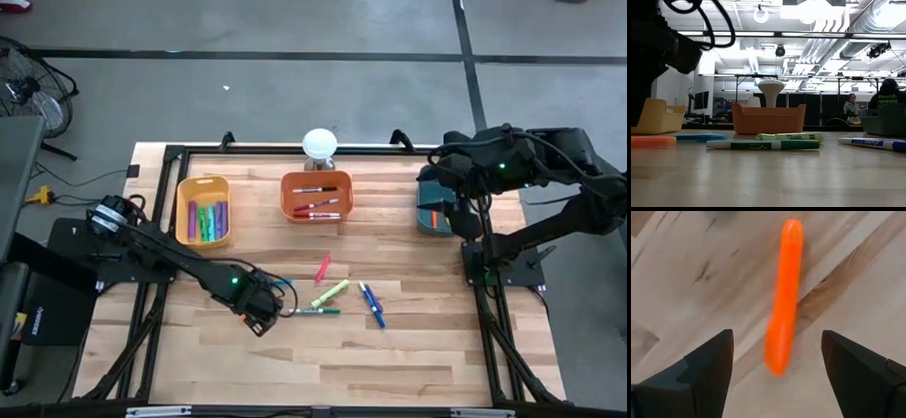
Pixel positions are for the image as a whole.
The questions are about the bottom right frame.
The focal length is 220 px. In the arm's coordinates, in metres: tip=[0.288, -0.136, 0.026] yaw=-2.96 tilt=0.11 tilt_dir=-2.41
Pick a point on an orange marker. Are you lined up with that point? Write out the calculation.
Orange marker: at (785, 295)
Where the gripper would land: (776, 328)
Gap right in the picture ≈ 0.005 m
Gap up in the picture ≈ 0.019 m
Picture right, in the arm's axes = (cos(yaw), sin(yaw)) = (cos(-2.96), sin(-2.96)) = (-0.984, -0.181)
Picture up, in the arm's axes = (-sin(yaw), cos(yaw)) = (0.181, -0.984)
Move = gap right · picture right + gap up · picture up = 0.005 · (-0.984, -0.181) + 0.019 · (0.181, -0.984) = (-0.001, -0.020) m
Target = tip + move = (0.288, -0.136) + (-0.001, -0.020) = (0.287, -0.156) m
Distance to move = √((-0.001)² + (-0.020)²) = 0.02002 m
Lined up (within 0.02 m)? 0.02002 ≥ 0.02, so no
